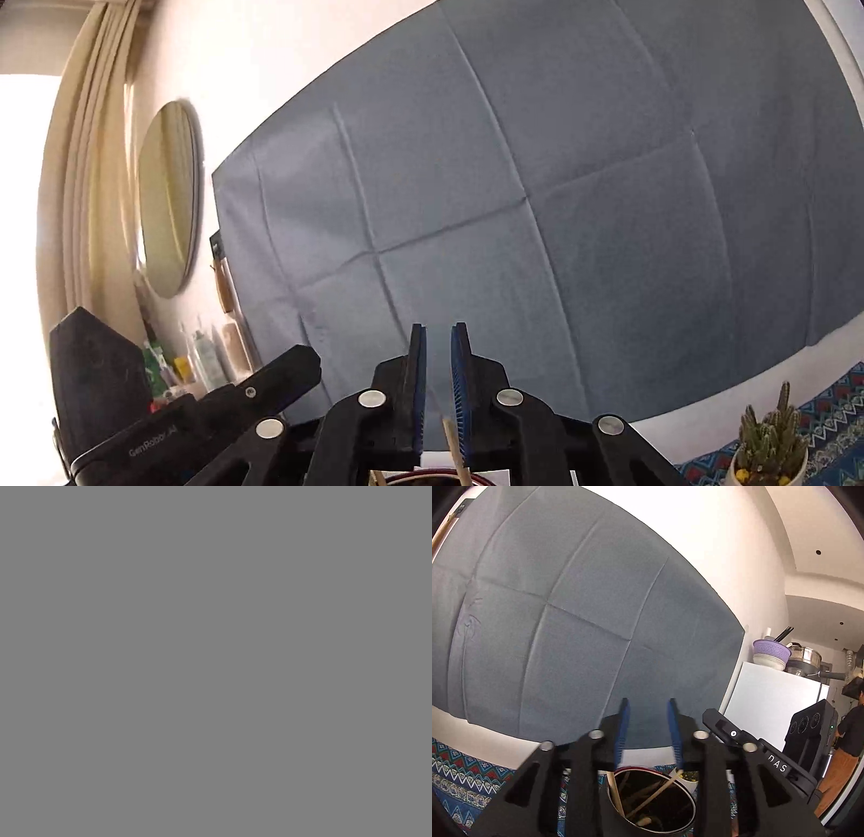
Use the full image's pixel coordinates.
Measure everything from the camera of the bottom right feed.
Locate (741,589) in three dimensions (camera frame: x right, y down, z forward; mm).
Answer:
(462, -356, 665)

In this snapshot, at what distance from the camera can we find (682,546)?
41.4 centimetres

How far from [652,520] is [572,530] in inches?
8.77

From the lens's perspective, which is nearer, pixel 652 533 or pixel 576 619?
pixel 576 619

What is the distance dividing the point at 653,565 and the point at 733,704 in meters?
0.747

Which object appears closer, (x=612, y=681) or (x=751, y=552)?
(x=612, y=681)

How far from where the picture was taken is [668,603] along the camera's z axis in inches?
16.92

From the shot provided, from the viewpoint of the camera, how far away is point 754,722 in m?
0.647

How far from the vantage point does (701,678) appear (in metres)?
0.588

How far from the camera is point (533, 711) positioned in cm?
28.5

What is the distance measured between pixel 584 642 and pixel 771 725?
828mm

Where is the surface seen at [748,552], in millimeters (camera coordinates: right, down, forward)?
(585, -634, 672)

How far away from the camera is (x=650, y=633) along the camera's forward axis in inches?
16.37

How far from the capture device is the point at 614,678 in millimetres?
382

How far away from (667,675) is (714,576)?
40.6cm

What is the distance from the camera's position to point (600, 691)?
1.211 feet

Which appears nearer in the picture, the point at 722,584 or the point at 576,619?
the point at 576,619
